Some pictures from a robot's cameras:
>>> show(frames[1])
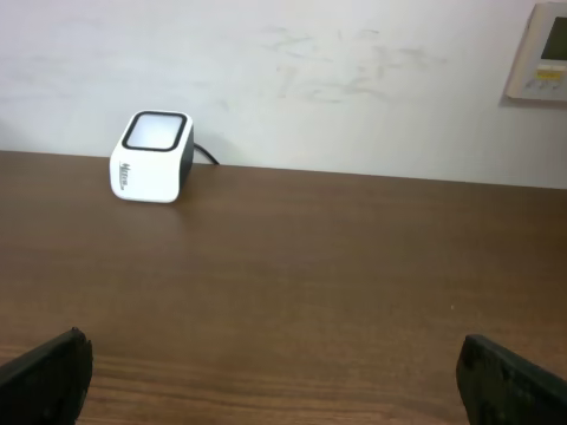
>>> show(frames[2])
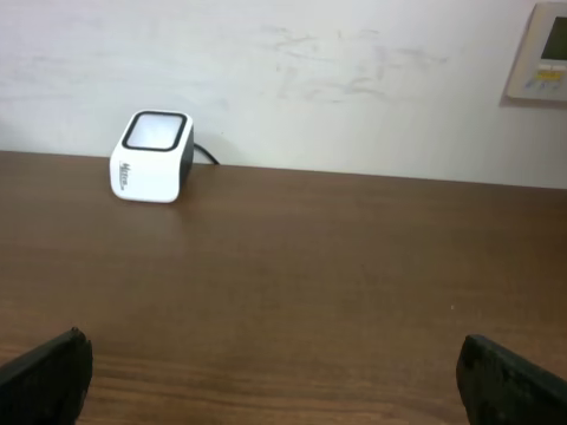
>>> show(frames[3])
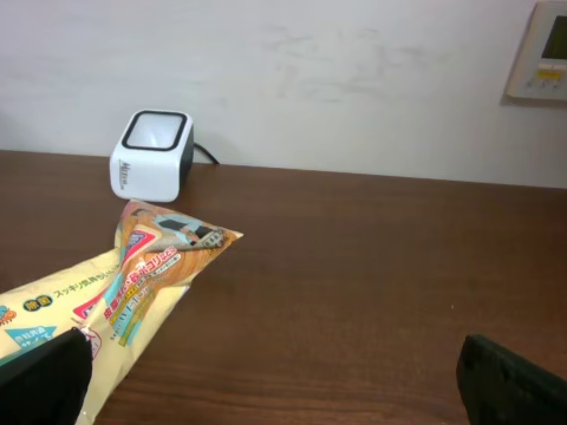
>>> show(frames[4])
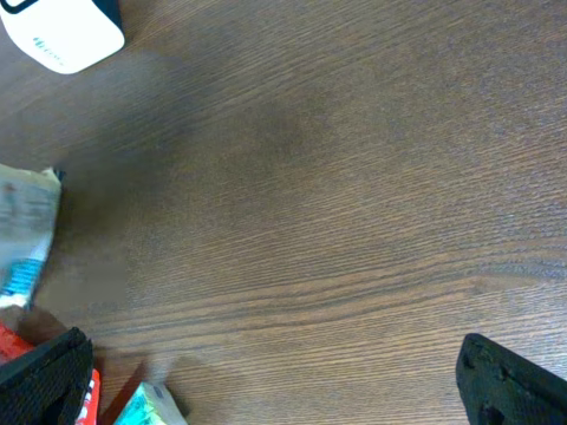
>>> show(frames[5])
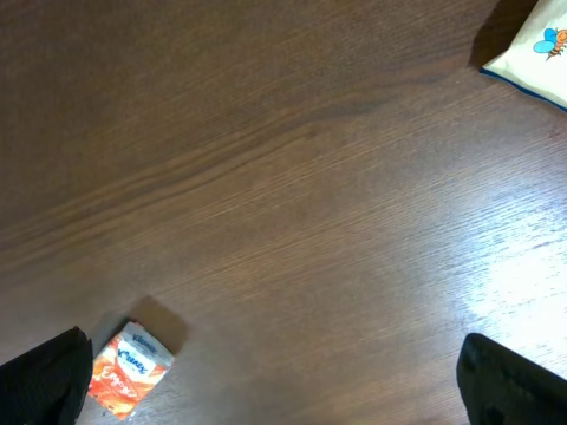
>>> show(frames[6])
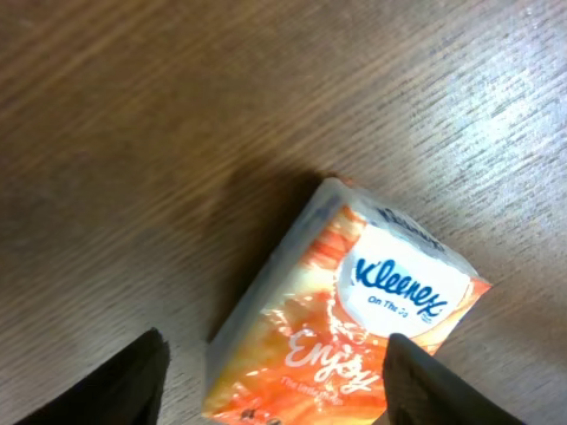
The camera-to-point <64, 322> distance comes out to 11.5 cm.
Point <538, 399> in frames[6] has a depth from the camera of 17.9 cm.
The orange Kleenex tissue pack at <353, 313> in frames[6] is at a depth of 10.1 cm.
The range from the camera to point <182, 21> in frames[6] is 8.9 cm.
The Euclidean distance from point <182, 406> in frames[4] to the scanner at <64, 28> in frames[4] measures 32.5 cm.
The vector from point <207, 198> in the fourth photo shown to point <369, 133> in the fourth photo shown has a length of 13.2 cm.
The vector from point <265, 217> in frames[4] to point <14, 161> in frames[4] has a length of 29.5 cm.
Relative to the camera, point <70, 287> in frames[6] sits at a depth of 11.1 cm.
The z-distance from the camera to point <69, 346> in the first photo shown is 8.4 cm.
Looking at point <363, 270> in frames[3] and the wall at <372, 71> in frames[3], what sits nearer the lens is point <363, 270> in frames[3].
